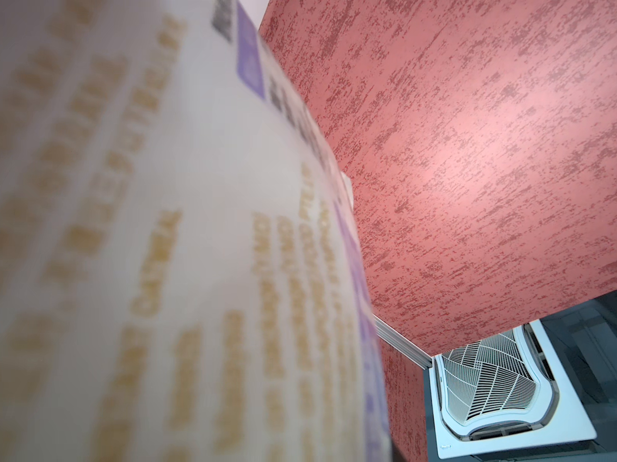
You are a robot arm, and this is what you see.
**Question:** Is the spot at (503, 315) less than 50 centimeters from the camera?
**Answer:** Nope.

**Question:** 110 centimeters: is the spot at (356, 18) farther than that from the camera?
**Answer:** Nope.

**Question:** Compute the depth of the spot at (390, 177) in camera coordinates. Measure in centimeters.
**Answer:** I'd say 61 centimeters.

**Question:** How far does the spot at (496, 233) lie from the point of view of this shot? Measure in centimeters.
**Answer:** 61 centimeters or so.

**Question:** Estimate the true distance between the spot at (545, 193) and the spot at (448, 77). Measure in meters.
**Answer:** About 0.30 meters.

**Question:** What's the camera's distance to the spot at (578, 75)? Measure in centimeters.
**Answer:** Depth: 42 centimeters.

